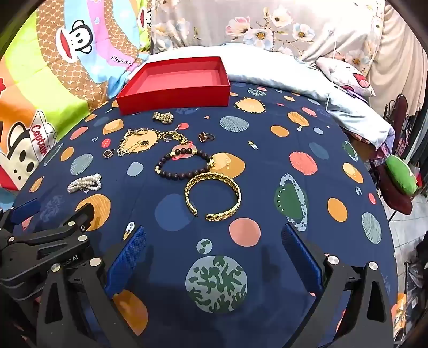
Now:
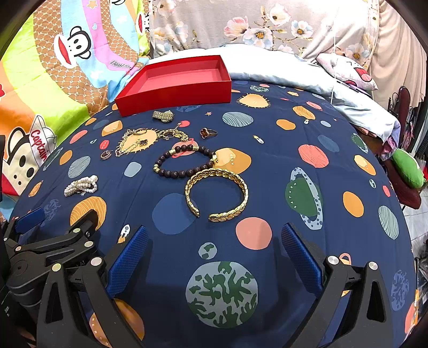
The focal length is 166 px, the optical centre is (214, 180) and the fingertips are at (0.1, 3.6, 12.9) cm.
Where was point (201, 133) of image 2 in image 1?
[200, 137]
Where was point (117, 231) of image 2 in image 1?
[123, 227]
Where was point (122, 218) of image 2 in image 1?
[126, 215]
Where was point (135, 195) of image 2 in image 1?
[138, 194]
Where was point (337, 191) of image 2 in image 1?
[323, 197]
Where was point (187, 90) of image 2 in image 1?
[186, 93]
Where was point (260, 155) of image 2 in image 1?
[253, 161]
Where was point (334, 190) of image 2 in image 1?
[320, 196]
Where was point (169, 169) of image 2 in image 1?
[169, 171]
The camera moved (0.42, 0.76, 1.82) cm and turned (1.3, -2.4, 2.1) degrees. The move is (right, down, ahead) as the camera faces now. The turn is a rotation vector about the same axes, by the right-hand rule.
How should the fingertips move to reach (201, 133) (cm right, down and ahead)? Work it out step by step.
Match in image 1: (200, 137)
Lens distortion: small
With the camera's turn undone = (200, 137) rotated by (-1.3, 2.4, -2.1) degrees = (206, 142)
Parallax in y = 142 - 133 = 9 px, too small to triangulate
Estimated depth ≈ 22.4 cm
Right of the camera = (x - centre x) · depth / focal length = (201 - 214) · 22.4 / 166 = -1.8 cm
Down from the camera = (y - centre y) · depth / focal length = (133 - 180) · 22.4 / 166 = -6.3 cm
From the fingertips = (right, down, depth) - fingertips = (-1.8, -6.3, 22.4) - (0.1, 3.6, 12.9) = (-1.9, -9.9, 9.5) cm
Between the fingers? no
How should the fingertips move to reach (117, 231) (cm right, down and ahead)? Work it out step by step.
Match in image 1: (123, 227)
Lens distortion: too large to triangulate
Estimated depth ≈ 13.0 cm
Right of the camera ≈ -9.0 cm
Down from the camera ≈ 4.7 cm
From the fingertips = (right, down, depth) - fingertips = (-9.0, 4.7, 13.0) - (0.1, 3.6, 12.9) = (-9.1, 1.1, 0.1) cm
Between the fingers? no
